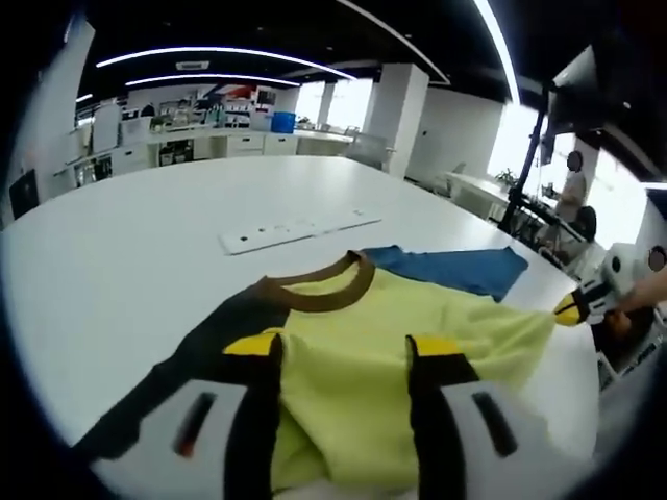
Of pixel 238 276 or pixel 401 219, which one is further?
pixel 401 219

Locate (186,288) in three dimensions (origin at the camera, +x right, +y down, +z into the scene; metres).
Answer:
(-0.162, 0.045, 0.183)

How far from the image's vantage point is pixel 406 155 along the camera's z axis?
4192 millimetres

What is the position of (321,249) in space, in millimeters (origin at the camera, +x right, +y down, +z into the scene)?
(-28, 7, 298)

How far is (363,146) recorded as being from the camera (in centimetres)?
267.6

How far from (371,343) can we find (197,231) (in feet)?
0.912

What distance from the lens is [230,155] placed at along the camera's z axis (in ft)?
5.917

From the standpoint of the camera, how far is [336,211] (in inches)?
16.29

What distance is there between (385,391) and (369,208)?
38.6 cm

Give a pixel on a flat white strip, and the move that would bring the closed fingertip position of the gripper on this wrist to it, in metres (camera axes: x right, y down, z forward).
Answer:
(297, 229), offset (-0.065, -0.073, 0.205)

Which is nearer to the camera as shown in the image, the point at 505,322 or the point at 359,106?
the point at 505,322

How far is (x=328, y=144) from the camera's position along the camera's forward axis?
2.633m

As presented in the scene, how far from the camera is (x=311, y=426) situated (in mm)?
100

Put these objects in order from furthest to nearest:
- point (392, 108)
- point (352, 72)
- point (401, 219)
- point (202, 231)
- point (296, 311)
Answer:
point (352, 72), point (392, 108), point (401, 219), point (202, 231), point (296, 311)

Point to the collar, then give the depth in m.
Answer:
(312,286), 0.221 m

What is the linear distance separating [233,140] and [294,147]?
27.12 inches

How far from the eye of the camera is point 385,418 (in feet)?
0.365

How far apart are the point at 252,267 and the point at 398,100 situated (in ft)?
14.399

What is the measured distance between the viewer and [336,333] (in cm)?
17.8
